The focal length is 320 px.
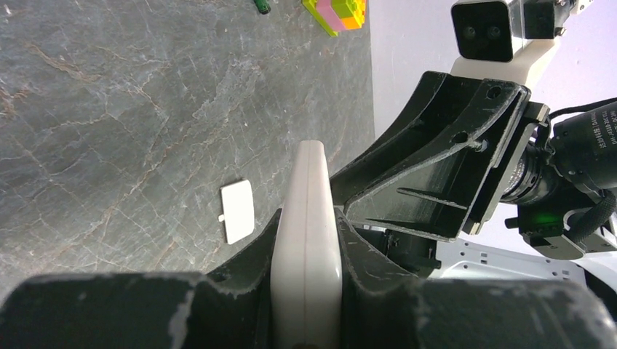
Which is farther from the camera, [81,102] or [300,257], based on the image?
[81,102]

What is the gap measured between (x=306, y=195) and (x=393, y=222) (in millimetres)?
100

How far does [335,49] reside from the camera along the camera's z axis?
1.510 ft

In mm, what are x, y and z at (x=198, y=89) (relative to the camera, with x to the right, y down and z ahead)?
(-81, -61, 222)

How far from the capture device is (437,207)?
20.2 centimetres

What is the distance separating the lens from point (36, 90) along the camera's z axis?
0.14 metres

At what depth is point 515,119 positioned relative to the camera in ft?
0.60

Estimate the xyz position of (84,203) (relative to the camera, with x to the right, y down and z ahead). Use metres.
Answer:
(-0.115, 0.014, 0.156)

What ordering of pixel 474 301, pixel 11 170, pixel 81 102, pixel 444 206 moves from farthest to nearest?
pixel 444 206, pixel 81 102, pixel 11 170, pixel 474 301

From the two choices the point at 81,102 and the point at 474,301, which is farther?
the point at 81,102

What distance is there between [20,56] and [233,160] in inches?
5.84

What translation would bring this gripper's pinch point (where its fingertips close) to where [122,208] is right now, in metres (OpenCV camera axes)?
(-0.105, 0.000, 0.026)

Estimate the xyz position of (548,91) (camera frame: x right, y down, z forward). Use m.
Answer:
(0.445, -0.160, 0.591)

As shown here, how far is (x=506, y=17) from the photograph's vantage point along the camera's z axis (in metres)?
0.19

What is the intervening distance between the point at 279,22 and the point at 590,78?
58.9 centimetres

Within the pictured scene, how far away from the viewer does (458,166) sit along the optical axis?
19.6 centimetres

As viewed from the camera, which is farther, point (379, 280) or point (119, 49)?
point (119, 49)

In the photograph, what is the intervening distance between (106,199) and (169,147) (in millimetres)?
50

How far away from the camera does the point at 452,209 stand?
0.651 feet

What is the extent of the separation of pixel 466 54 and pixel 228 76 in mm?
179

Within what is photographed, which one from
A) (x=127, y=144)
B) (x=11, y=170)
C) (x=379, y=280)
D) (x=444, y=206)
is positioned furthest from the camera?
(x=444, y=206)

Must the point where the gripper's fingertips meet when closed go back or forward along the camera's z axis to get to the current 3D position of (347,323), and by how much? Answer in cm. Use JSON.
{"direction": "back", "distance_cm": 7.3}

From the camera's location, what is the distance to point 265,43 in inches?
11.58

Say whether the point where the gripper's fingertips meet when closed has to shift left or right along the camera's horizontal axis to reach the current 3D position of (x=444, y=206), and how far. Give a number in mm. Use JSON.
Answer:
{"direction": "right", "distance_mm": 86}

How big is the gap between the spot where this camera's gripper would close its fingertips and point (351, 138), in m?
0.42

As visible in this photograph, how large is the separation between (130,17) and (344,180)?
0.15m

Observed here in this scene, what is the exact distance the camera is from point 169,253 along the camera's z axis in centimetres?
20.8
